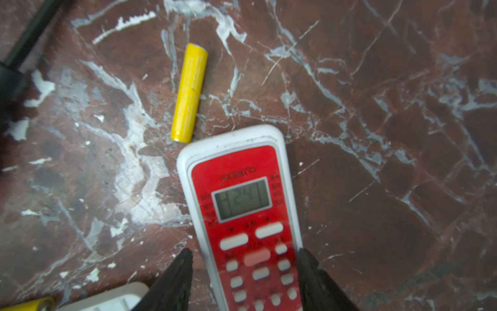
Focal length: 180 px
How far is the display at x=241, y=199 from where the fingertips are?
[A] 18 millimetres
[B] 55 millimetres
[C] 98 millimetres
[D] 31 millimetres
[D] 31 millimetres
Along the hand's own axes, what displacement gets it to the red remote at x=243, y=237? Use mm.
2 millimetres to the right / 12 millimetres up / 2 millimetres forward
